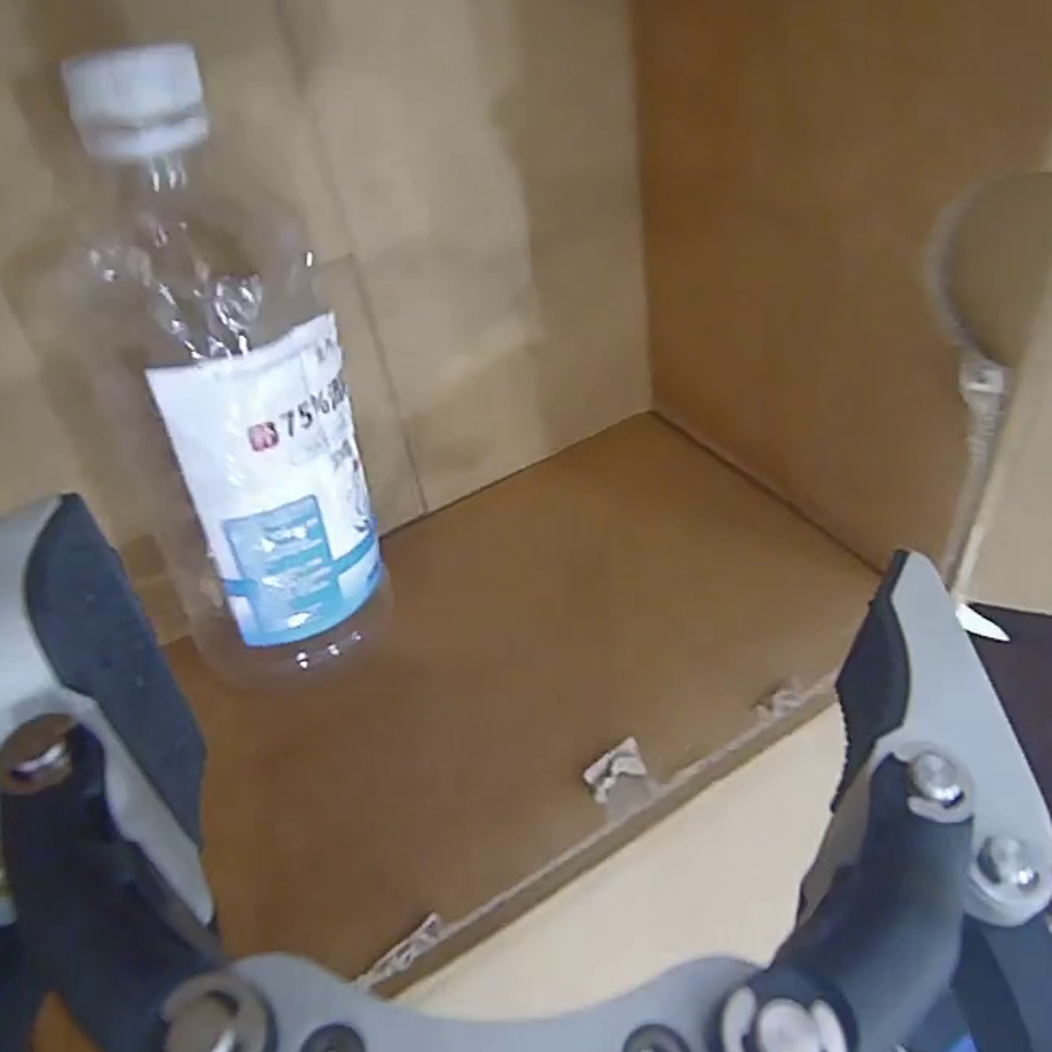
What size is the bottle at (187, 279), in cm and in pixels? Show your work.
True size ≈ 18.8 cm
Endpoints: (107, 52), (325, 666)
Size in the image = √((325 − 107)² + (666 − 52)²) = 652 px
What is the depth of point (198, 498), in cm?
21.7
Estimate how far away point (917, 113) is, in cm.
17.8
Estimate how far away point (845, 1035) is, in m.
0.062
